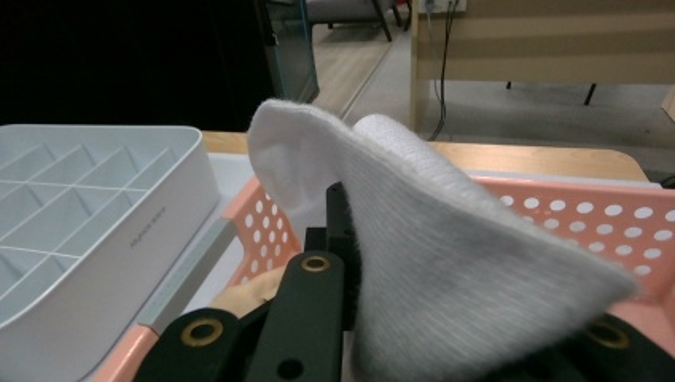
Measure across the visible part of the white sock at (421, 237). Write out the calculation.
Actual span ≈ 5.0 cm
Opposite edges: (353, 343), (463, 173)
Span in pixels = √((463 - 353)² + (343 - 173)²) = 202 px
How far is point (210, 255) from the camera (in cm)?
21.0
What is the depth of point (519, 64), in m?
1.29
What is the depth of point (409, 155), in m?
0.10
